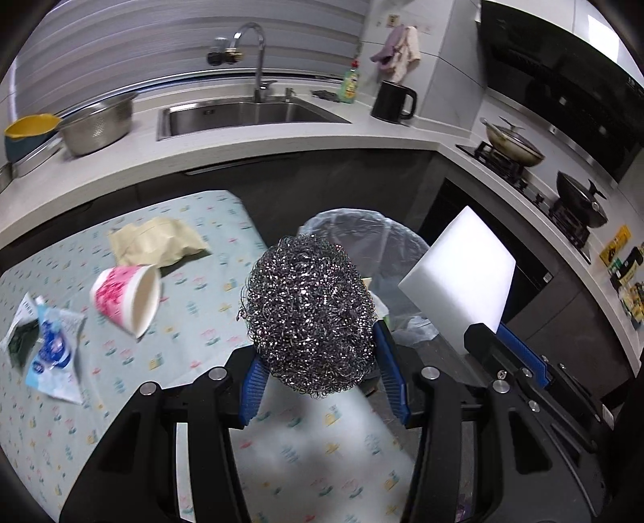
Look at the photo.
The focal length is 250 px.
Between the spot at pixel (x=254, y=180) and the spot at pixel (x=380, y=349), the more distant from the lens is the spot at pixel (x=254, y=180).
The spot at pixel (x=453, y=359) is at a depth of 1056 mm.
Relative to the camera, the spot at pixel (x=332, y=60) sits at a depth of 939 mm.
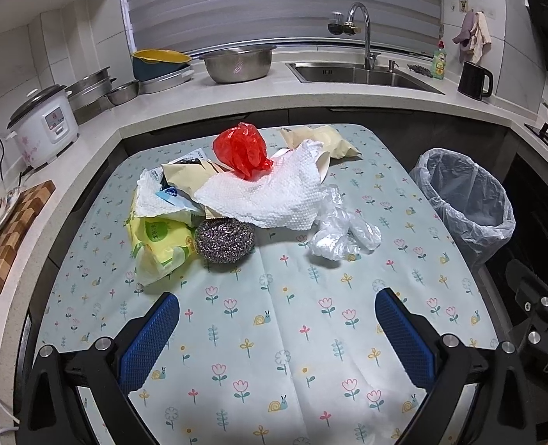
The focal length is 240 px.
Between the spot at pixel (x=448, y=163) and the spot at pixel (x=311, y=421), the more distant from the lens is the spot at pixel (x=448, y=163).
The spot at pixel (x=197, y=165) is at a depth of 319 mm.
Relative to the camera, the spot at pixel (x=383, y=320) sits at a depth of 102 mm.
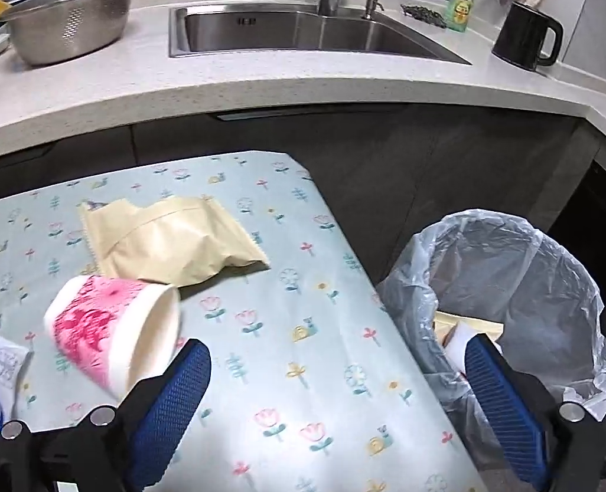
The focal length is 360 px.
Between the spot at pixel (x=251, y=210) and the spot at pixel (x=556, y=17), the more distant from the lens is the spot at pixel (x=556, y=17).
The spot at pixel (x=146, y=319) is at a depth of 205 mm.
Relative to the camera, the spot at pixel (x=278, y=150) sits at a depth of 516 mm.
